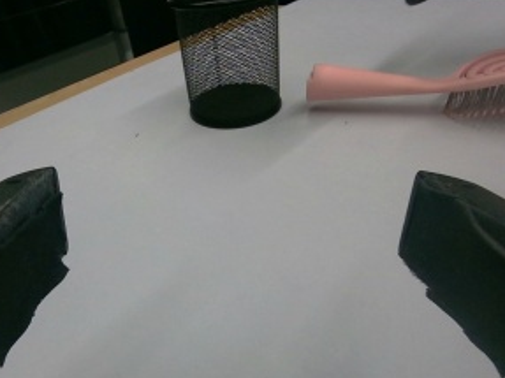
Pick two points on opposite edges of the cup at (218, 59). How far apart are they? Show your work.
Actual size: about 7.8 cm
Edges: (181, 60), (278, 58)
Apparent size = sqrt((278 - 181)^2 + (60 - 58)^2) = 97 px
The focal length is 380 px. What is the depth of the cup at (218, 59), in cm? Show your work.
Distance = focal length * actual size / apparent size = 380 * 7.8 / 97 = 30.6 cm
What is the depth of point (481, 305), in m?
0.073
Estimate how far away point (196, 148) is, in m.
0.300
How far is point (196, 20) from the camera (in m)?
0.275
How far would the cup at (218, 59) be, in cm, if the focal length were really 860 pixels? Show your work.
Distance = focal length * actual size / apparent size = 860 * 7.8 / 97 = 69.2 cm
